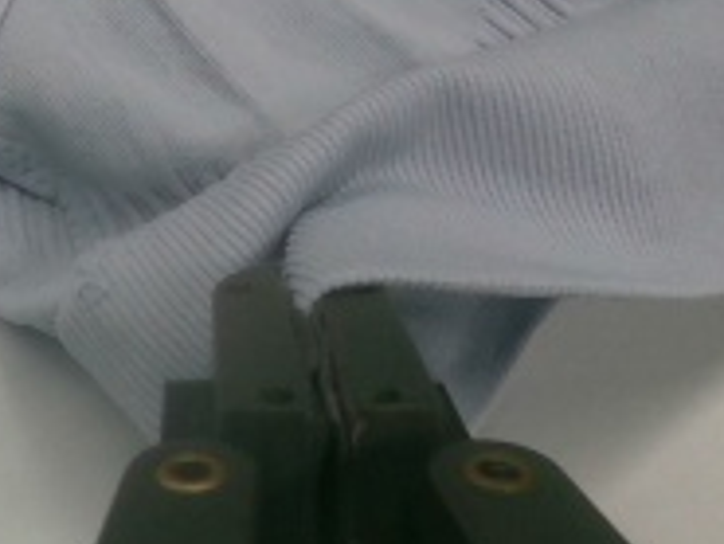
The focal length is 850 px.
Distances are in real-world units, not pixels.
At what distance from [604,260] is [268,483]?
0.308ft

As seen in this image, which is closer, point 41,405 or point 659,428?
point 41,405

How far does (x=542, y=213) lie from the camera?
158 millimetres

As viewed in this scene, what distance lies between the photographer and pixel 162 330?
0.377 feet

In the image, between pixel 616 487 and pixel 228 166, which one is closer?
pixel 228 166

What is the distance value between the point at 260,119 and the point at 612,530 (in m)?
0.12

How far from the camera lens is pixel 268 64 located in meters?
0.18

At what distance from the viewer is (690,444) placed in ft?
0.66

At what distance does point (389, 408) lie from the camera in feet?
0.26

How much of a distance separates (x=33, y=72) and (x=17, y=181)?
0.02 meters

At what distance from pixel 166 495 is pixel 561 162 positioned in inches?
4.58

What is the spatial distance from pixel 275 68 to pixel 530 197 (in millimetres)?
59

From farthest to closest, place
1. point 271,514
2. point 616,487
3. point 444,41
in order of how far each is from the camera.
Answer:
point 444,41, point 616,487, point 271,514

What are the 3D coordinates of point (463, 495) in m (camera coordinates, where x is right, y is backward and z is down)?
(0.008, -0.071, 0.018)

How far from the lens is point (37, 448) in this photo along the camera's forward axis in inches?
5.33

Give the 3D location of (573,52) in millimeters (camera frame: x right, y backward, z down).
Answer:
(41, -181, -44)

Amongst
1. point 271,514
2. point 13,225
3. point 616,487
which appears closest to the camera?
point 271,514

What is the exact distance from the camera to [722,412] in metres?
0.21

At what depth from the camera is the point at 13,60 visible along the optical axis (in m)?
0.15

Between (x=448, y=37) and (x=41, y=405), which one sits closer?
(x=41, y=405)

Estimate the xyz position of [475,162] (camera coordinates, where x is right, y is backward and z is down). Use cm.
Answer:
(1.9, -15.7, -1.9)

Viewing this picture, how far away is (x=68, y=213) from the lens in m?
0.15
